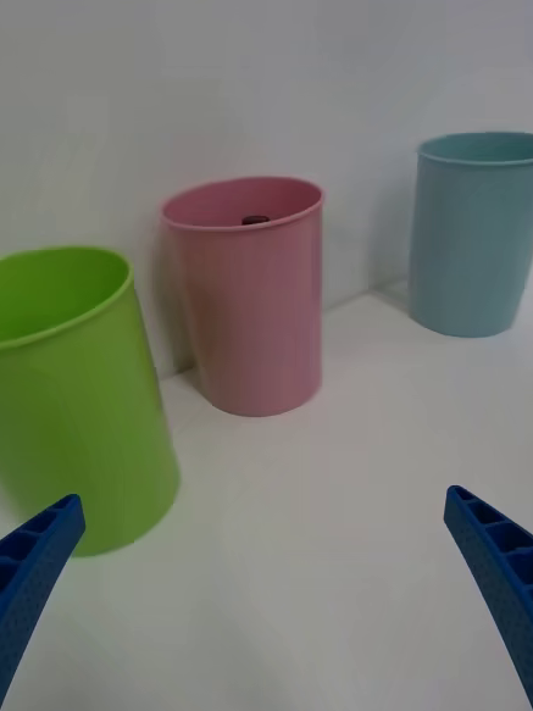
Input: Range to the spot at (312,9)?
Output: 51.8 cm
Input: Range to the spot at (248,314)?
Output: 46.6 cm
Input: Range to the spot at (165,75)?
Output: 47.2 cm
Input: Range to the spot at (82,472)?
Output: 35.5 cm
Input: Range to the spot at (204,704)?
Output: 30.9 cm
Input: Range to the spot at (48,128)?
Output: 44.0 cm
